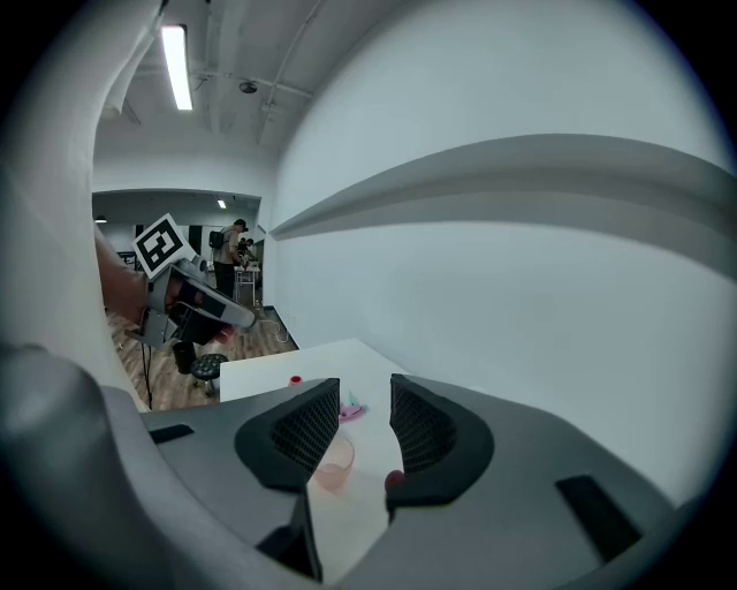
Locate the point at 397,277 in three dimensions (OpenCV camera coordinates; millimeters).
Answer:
(134, -68, 719)

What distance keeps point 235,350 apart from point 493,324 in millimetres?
2424

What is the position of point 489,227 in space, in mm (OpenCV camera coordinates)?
(361, -191, 428)

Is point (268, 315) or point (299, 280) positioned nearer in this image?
point (299, 280)

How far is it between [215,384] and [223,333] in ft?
5.303

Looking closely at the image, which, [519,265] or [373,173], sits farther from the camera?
[373,173]

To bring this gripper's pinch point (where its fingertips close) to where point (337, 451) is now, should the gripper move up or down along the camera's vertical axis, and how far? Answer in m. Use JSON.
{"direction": "down", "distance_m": 0.293}

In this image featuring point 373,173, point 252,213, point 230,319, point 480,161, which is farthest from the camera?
point 252,213

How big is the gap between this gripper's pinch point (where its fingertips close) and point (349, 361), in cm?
60.6

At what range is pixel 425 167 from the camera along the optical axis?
0.471 metres

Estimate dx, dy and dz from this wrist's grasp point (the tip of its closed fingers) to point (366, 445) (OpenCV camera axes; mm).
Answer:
(9, 294, 219)

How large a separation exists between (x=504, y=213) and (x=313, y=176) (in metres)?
1.180

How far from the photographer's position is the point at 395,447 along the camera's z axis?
1.059 ft

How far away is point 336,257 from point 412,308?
67.2 cm

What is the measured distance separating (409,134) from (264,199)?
335.1 cm

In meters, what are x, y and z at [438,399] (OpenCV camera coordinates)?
(0.033, 0.049, 0.070)

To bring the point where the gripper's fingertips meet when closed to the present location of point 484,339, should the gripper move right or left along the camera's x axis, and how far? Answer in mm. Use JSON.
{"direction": "right", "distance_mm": 353}

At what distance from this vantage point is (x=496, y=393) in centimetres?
40.0

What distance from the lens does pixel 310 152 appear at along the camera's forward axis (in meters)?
1.179

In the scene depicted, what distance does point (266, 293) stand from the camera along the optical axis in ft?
10.590

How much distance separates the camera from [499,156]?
0.311 m

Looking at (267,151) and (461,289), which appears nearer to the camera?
(461,289)

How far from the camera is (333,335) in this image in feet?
3.877

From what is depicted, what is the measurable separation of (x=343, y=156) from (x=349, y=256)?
0.547m

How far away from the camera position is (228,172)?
2231mm

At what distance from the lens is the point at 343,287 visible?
3.485 ft

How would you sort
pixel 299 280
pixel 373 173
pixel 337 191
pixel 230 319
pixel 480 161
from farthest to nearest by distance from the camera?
pixel 299 280 > pixel 337 191 > pixel 373 173 > pixel 480 161 > pixel 230 319
